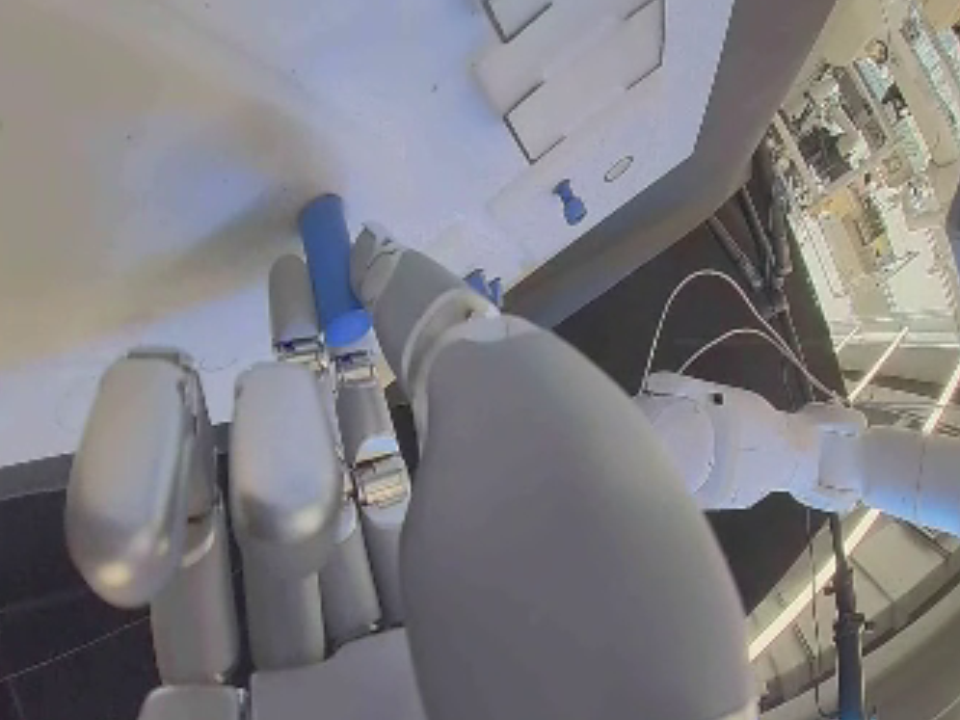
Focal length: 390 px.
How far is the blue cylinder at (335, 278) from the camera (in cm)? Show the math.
Physical size: about 4.5 cm
Edge pixels: (317, 200), (350, 343)
Apparent size = sqrt((350 - 317)^2 + (343 - 200)^2) = 147 px
Distance = focal length * physical size / apparent size = 390 * 4.5 / 147 = 11.9 cm
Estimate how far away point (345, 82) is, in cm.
10.2
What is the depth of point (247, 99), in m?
0.089
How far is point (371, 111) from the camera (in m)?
0.117
